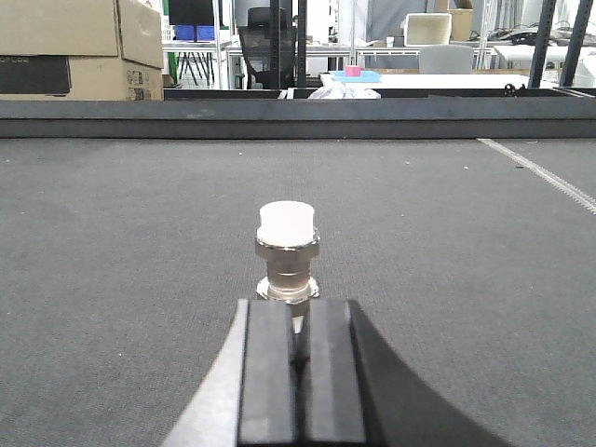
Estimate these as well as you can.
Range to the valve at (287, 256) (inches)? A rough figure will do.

12

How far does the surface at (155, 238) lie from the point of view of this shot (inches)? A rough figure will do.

21

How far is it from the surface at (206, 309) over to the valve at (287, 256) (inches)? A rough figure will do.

5

